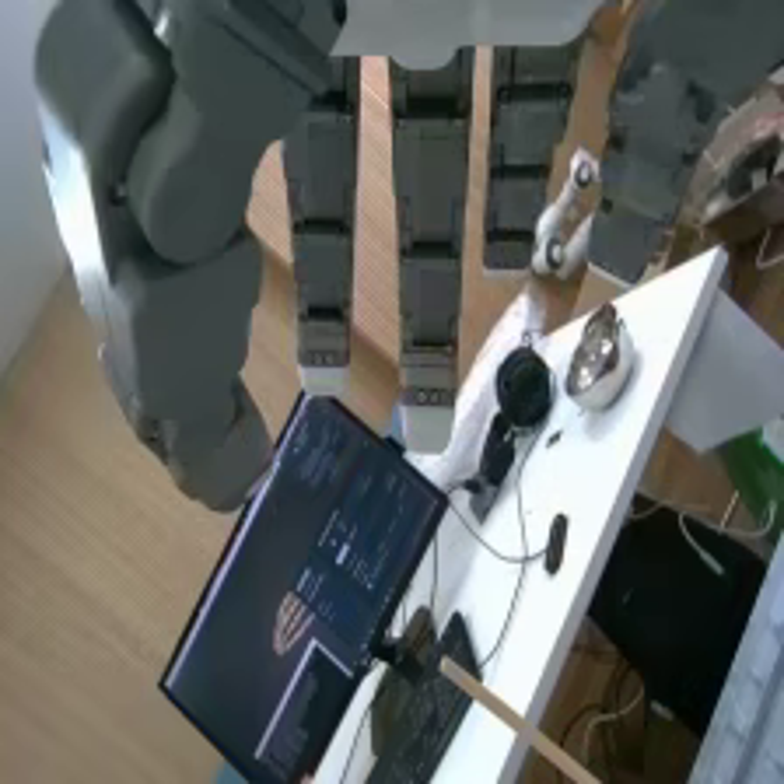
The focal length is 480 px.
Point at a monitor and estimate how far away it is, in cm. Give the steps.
Position in the image: (306, 586)
Edges: (223, 557), (382, 636)
Size in pixels = √((382 − 223)² + (636 − 557)²) = 178 px
Physical size ≈ 32.6 cm
Distance from the camera = focal length × physical size / size in pixels = 480 × 32.6 / 178 = 87.9 cm
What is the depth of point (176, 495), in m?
2.47
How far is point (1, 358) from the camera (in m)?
2.27
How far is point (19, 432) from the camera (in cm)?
238.4
